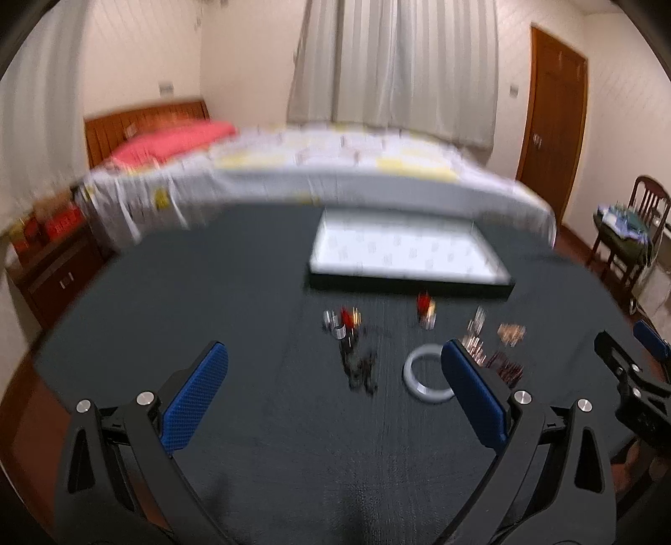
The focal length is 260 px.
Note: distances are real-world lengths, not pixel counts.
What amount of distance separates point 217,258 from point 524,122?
2.546 metres

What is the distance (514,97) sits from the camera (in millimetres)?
1430

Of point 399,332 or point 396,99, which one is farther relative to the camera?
point 396,99

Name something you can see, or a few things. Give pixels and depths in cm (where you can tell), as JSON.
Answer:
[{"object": "dark red bead string", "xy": [505, 369]}, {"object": "bed", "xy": [319, 168], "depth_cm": 70.5}, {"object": "black bead string", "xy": [359, 369]}, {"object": "white-lined black tray", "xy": [403, 256], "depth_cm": 44.8}, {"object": "pale bangle", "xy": [424, 375]}, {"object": "dark table", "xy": [252, 294], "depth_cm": 36.0}]

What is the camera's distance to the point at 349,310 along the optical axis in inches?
13.37

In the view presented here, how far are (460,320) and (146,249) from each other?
612mm

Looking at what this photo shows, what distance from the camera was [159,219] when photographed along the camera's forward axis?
2.597ft

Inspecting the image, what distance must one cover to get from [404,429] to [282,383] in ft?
0.431

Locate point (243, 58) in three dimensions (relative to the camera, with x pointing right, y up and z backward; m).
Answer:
(-0.782, 1.809, -1.529)

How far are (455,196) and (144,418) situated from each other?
0.785 metres

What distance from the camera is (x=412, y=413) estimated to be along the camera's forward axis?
22.0 centimetres

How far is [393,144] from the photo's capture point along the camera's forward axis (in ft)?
4.099

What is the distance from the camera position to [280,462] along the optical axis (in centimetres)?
17.7

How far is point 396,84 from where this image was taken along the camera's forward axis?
5.114 feet

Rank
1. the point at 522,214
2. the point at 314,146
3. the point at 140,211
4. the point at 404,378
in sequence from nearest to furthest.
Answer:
1. the point at 404,378
2. the point at 522,214
3. the point at 140,211
4. the point at 314,146

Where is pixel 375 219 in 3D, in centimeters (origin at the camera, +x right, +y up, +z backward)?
(8.2, 10.8, -52.3)

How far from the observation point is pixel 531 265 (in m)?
0.446

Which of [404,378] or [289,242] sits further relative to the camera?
[289,242]
